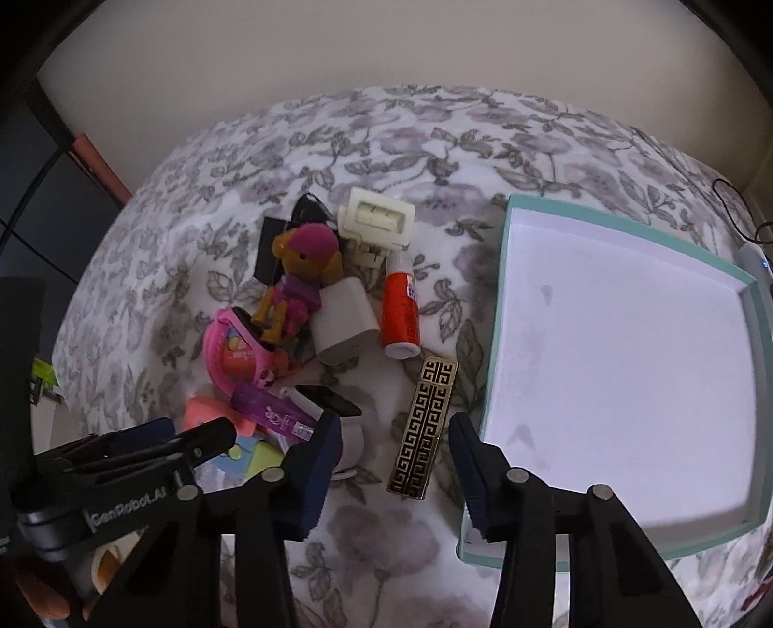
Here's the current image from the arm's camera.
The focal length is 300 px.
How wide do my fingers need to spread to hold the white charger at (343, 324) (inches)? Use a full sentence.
To grasp the white charger at (343, 324), the gripper must open about 1.6 inches.
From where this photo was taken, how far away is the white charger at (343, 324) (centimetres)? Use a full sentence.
From where the picture was taken, the white charger at (343, 324) is about 17.3 centimetres away.
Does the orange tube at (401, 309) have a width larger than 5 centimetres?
Nope
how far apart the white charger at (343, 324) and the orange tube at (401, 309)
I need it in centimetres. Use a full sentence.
The straight-line distance between the white charger at (343, 324) and the orange tube at (401, 309) is 3.5 centimetres.
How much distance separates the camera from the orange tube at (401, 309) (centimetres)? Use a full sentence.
In camera coordinates, the orange tube at (401, 309) has a depth of 17.2 centimetres.
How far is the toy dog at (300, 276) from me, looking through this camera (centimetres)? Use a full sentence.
From the viewpoint of this photo, the toy dog at (300, 276) is 17.3 centimetres away.
